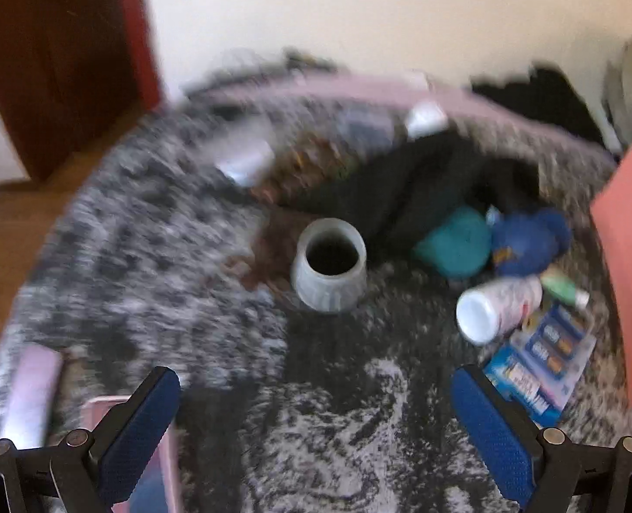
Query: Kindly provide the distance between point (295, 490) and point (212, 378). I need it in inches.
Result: Approximately 4.4 in
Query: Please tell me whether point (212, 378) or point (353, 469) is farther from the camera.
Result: Point (212, 378)
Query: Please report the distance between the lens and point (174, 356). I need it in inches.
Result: Approximately 8.3 in
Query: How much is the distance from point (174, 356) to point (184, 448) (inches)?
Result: Approximately 3.2 in
